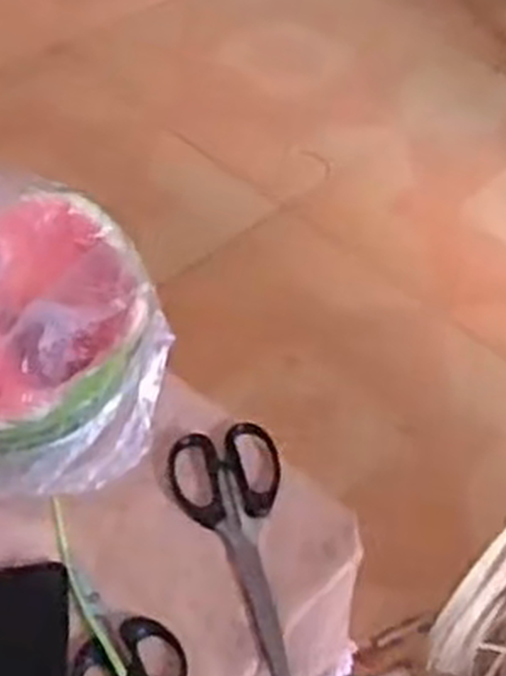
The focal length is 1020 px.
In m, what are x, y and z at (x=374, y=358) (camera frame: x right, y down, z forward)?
(0.178, 0.028, 1.494)

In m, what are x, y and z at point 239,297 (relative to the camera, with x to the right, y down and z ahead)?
(-0.019, -0.061, 1.482)

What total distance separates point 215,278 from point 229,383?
15.2 cm

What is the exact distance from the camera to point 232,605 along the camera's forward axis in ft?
2.193

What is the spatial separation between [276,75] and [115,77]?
296 mm

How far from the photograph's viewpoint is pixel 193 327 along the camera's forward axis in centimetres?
143.9

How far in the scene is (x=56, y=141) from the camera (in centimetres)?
165.5

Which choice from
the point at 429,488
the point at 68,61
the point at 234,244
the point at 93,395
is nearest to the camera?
the point at 93,395

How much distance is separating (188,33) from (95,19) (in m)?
0.191

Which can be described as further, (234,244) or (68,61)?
(68,61)

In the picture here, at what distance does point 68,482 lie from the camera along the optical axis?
0.681 metres

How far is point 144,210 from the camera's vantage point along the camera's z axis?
155.2 cm

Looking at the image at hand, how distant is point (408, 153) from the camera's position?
5.609 ft

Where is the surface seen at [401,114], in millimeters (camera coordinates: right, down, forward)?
(266, -399, 1772)

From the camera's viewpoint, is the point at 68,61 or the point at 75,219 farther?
the point at 68,61

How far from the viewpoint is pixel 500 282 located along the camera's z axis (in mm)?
1579

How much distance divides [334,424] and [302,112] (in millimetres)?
593

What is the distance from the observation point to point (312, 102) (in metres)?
1.781

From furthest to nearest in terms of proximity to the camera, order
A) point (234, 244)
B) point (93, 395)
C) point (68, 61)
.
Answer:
point (68, 61)
point (234, 244)
point (93, 395)

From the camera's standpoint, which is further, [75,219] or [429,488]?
[429,488]

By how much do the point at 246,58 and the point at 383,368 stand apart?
2.415 feet

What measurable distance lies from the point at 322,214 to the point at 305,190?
49 millimetres

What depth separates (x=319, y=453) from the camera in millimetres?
1440
